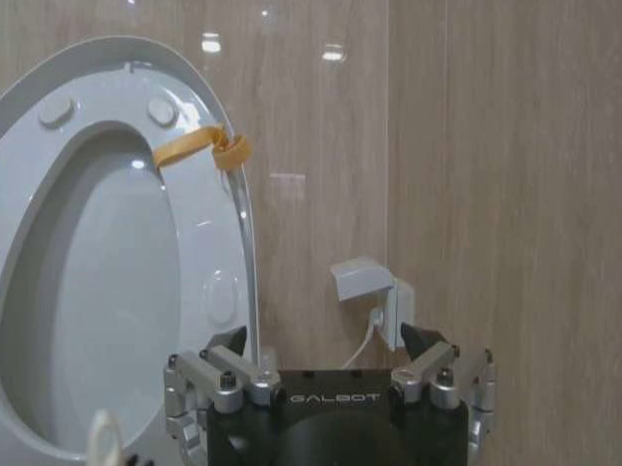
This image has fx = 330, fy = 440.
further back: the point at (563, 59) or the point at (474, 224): the point at (474, 224)
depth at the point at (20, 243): 379 mm
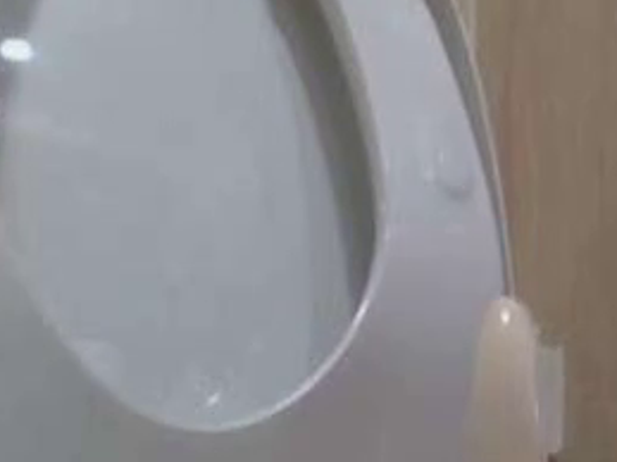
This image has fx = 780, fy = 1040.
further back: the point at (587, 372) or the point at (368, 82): the point at (587, 372)
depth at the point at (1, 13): 442 mm
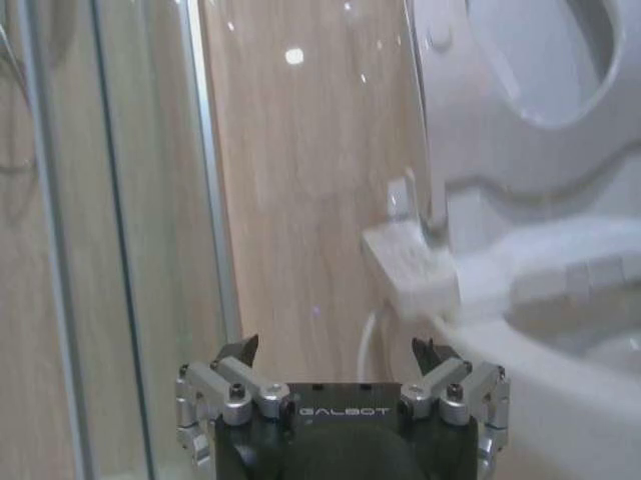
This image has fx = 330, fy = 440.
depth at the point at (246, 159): 849 mm
